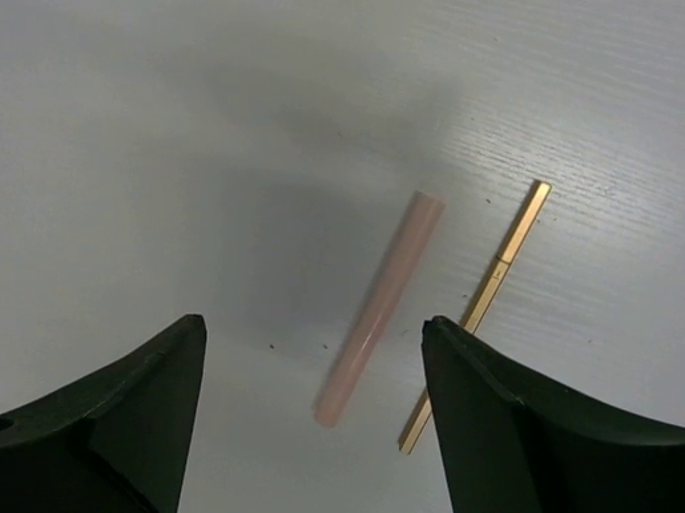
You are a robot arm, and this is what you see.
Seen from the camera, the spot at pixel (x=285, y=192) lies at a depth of 26 centimetres.
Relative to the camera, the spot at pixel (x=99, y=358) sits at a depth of 29 centimetres.
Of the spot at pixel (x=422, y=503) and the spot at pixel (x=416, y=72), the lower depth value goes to the spot at pixel (x=416, y=72).
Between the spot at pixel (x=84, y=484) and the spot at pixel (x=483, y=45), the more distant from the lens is the spot at pixel (x=483, y=45).
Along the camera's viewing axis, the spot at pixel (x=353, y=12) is 24 centimetres out.
